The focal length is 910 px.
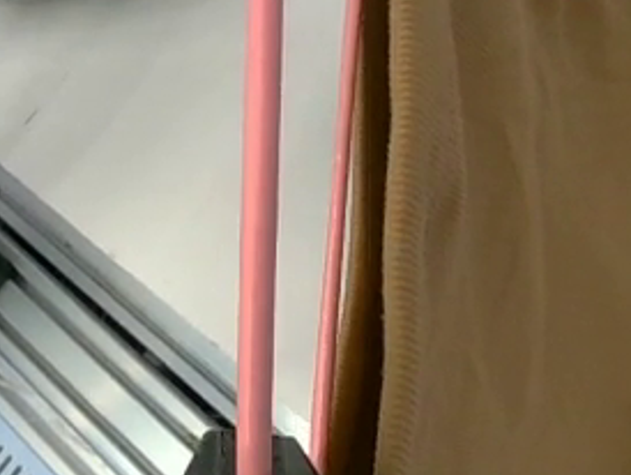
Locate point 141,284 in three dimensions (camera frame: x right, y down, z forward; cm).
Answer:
(-11.4, 3.1, 58.5)

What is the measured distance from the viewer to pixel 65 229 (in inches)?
24.46

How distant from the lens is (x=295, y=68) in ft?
1.98

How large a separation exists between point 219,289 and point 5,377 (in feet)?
0.53

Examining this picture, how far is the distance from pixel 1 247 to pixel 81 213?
6.7 cm

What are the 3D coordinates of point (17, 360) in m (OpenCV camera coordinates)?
(-0.201, 0.083, 0.592)

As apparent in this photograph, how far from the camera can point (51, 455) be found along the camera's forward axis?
1.827 feet

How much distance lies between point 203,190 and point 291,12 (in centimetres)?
13.5

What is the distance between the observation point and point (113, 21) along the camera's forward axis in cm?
67.0

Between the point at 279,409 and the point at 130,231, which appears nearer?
the point at 279,409

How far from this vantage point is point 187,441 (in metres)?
0.53

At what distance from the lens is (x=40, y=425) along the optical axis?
0.57m

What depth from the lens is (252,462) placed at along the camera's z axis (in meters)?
0.12

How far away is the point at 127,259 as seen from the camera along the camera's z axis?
0.59 m

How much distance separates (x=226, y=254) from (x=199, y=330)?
0.168 ft

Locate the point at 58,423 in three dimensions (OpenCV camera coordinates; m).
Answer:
(-0.166, 0.119, 0.565)

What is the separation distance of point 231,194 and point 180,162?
48 millimetres

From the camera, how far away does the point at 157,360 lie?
1.843 ft

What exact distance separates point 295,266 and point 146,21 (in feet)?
0.76
